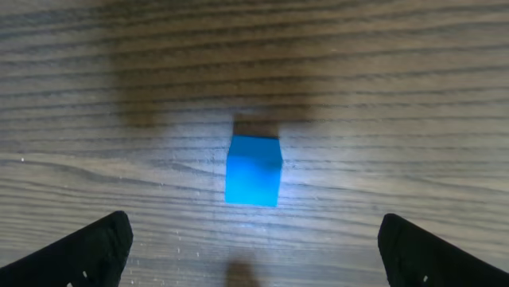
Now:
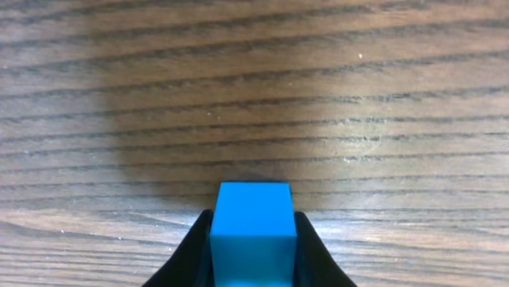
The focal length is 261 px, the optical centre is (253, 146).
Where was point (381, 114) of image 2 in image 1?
[348, 89]
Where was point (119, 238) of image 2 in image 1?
[162, 184]
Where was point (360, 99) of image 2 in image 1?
[334, 78]
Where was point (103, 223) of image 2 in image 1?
[152, 171]
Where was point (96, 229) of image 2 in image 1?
[146, 175]
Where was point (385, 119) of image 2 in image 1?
[351, 92]
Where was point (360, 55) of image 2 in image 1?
[333, 49]
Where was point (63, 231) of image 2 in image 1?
[121, 177]
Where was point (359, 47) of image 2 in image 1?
[332, 44]
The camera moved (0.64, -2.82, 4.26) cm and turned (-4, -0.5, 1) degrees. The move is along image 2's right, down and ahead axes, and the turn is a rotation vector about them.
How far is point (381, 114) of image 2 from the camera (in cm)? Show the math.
Match in image 1: (348, 89)
Lens distortion: small
With the camera's turn undone = (348, 89) rotated by (4, 0.5, -1) degrees = (351, 68)
Shift in y = 68 - 114 = -46 px
Pixels from centre = 68 - 146 = -78 px
Depth = (focal length × move down - pixels from centre × move ahead) / shift = (261 × (-2.82) - (-78) × 4.26) / (-46) = (-736.02 - (-332.28)) / (-46) = -403.74 / (-46) = 8.8 cm
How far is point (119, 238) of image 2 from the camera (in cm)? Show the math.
Match in image 1: (162, 184)
Lens distortion: small
With the camera's turn undone = (162, 184) rotated by (4, 0.5, -1) degrees = (166, 167)
Shift in y = 167 - 238 = -71 px
Pixels from centre = 167 - 146 = 21 px
Depth = (focal length × move down - pixels from centre × move ahead) / shift = (261 × (-2.82) - 21 × 4.26) / (-71) = (-736.02 - 89.46) / (-71) = -825.48 / (-71) = 11.6 cm
